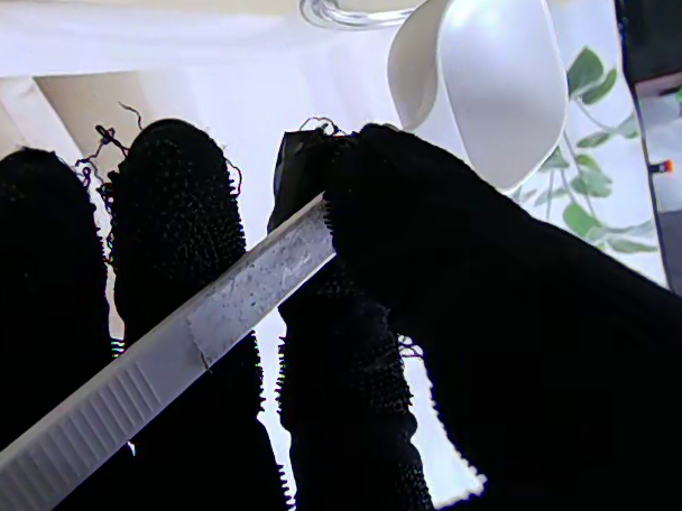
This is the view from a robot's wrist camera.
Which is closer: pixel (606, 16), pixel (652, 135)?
pixel (606, 16)

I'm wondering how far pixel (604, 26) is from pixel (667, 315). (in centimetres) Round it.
about 108 centimeters

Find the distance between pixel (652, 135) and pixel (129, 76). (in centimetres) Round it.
about 296 centimeters

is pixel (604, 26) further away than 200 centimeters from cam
no

